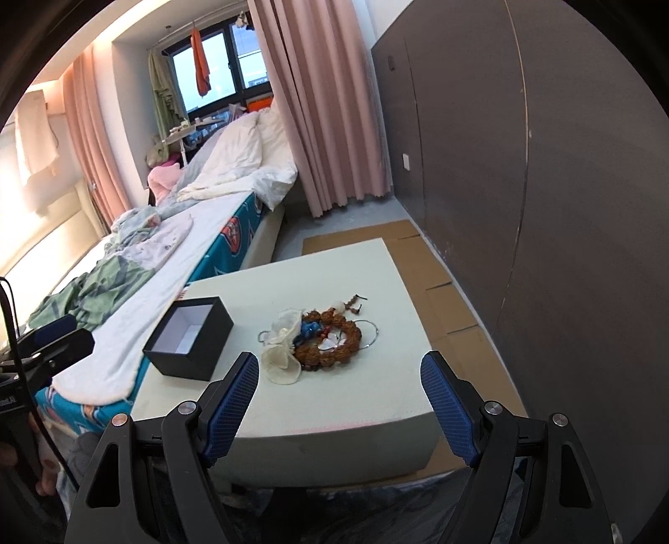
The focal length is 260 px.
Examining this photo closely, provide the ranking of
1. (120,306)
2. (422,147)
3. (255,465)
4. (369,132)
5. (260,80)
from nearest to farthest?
(255,465) → (120,306) → (422,147) → (369,132) → (260,80)

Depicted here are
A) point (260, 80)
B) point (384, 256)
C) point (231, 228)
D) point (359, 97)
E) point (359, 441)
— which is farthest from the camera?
point (260, 80)

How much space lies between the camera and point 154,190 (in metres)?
1.592

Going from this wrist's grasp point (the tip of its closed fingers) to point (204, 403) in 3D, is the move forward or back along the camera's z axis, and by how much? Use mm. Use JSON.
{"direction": "back", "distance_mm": 55}

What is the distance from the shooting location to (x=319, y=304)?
0.394 m

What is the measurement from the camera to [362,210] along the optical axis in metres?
1.790

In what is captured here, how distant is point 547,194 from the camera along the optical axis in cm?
37.5

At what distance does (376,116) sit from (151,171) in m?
1.745

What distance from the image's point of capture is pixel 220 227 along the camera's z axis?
0.808 m

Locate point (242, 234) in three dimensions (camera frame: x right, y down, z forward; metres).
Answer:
(-0.381, -0.214, 0.968)

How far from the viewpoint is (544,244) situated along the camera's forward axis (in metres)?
0.427

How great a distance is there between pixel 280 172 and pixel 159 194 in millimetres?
1088

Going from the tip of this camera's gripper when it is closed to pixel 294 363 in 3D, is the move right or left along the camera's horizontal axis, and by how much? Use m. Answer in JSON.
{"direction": "left", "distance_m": 0.052}

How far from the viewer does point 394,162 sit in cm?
160.8

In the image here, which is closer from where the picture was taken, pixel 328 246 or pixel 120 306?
pixel 120 306

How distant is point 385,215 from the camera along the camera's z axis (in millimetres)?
1660

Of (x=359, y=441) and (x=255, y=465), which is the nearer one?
(x=359, y=441)

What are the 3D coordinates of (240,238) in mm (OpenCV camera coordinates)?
(-378, -190, 941)

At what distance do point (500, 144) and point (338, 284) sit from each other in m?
0.549

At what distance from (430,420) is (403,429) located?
3.1cm

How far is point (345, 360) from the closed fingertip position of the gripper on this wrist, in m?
0.178

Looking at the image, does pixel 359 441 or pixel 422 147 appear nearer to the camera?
pixel 359 441

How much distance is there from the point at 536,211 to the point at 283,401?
609 millimetres

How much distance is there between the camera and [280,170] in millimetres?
1457

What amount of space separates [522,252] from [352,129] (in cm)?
141.3

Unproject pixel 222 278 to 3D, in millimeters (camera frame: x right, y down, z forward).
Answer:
(-251, -19, 520)

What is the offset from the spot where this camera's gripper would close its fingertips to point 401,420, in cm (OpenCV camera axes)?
(6.1, 9.4, 9.5)
